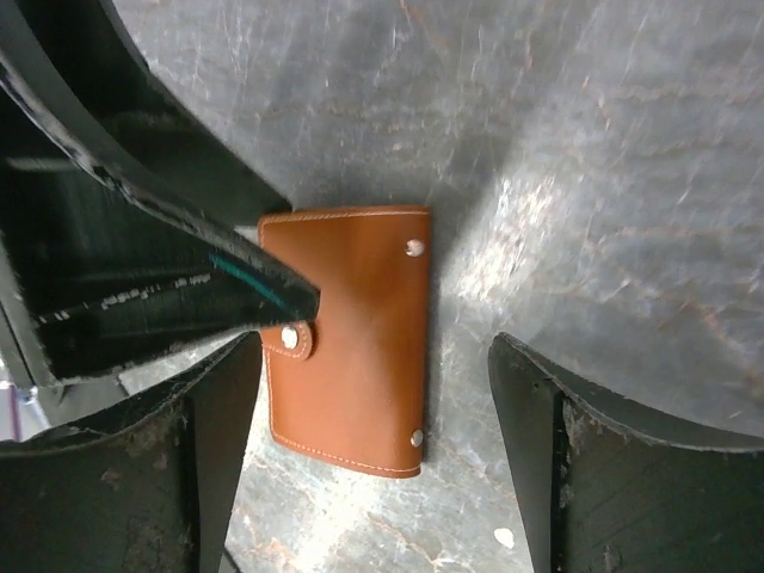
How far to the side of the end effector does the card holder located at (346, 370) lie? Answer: left by 0.011 metres
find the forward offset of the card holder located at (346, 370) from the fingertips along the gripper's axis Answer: 0.012 metres
